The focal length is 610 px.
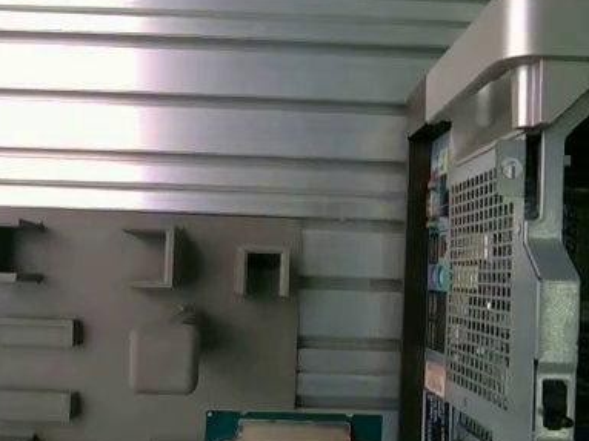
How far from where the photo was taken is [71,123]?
0.407 metres

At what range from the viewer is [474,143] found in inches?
12.95

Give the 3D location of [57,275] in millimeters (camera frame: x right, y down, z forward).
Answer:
(-156, 36, 391)

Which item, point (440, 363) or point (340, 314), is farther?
point (340, 314)

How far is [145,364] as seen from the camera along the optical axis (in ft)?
0.835

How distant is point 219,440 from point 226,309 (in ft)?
0.811

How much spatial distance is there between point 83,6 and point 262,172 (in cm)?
16.6

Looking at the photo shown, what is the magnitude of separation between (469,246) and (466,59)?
95mm

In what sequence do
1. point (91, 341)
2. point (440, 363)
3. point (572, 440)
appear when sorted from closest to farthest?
point (572, 440) < point (440, 363) < point (91, 341)

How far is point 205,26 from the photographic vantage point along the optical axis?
419mm

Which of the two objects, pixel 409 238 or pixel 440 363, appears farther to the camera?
pixel 409 238

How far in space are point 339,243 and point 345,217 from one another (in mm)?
18

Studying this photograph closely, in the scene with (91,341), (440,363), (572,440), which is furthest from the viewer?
(91,341)

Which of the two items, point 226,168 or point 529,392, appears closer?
point 529,392

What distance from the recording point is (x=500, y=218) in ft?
0.943

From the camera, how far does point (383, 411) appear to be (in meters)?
0.406

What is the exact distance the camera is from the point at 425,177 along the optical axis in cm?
39.9

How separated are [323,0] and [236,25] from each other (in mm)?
62

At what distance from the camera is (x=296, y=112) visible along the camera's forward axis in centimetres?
41.8

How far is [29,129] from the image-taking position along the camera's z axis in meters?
0.405

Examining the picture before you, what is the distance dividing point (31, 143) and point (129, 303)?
128 millimetres

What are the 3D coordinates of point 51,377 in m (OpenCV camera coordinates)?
(-0.159, 0.102, 0.383)

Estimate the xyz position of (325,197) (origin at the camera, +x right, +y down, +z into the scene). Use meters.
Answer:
(0.020, -0.015, 0.415)
